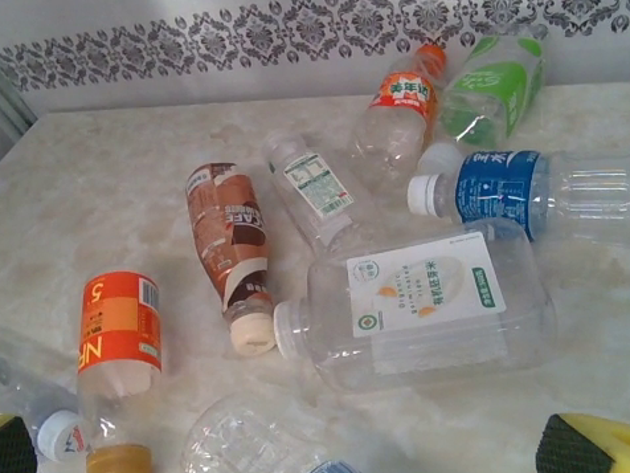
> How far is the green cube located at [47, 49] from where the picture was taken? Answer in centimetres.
I'd need a view that shows the green cube, and this one doesn't.
> Using depth, how far is pixel [9, 310] from pixel [155, 80]? Answer in centimetres.
32.6 cm
> Where in the image do you see a white label, and how far from the camera (in centimetres)?
[430, 305], 30.6 cm
